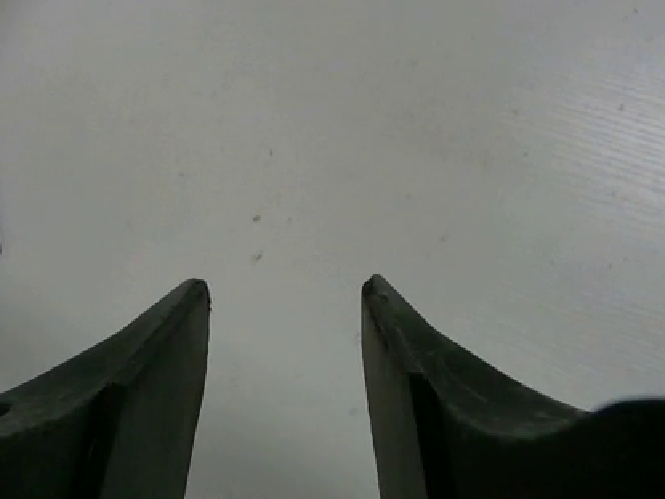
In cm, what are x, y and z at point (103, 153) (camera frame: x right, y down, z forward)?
(-17.9, -7.5, 48.4)

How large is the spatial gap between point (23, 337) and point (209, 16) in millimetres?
291

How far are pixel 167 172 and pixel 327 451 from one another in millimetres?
227

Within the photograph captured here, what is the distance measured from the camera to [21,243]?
19.87 inches

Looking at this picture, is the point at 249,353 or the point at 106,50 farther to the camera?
the point at 106,50

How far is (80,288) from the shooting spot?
484 millimetres

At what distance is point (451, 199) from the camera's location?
0.399 metres

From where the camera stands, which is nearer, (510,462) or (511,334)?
(510,462)

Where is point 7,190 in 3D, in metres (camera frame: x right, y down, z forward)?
(-0.272, -0.049, 0.513)

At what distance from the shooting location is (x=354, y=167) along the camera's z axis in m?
0.419

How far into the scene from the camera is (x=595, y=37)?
14.84 inches

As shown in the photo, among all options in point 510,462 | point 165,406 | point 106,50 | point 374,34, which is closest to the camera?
point 510,462

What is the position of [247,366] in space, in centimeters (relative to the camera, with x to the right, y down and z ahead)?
(-5.8, 7.9, 43.7)

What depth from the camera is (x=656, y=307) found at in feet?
1.185

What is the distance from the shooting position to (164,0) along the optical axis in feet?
1.551

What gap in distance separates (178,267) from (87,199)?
0.327 feet

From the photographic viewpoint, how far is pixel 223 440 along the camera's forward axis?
0.440 metres

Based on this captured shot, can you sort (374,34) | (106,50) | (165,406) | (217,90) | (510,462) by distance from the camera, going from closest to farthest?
(510,462), (165,406), (374,34), (217,90), (106,50)

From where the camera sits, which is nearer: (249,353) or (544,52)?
(544,52)

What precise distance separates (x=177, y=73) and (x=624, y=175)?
315mm

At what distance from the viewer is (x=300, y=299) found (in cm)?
42.8

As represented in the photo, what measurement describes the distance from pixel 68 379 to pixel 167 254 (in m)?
0.384

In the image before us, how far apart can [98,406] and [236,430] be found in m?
0.376
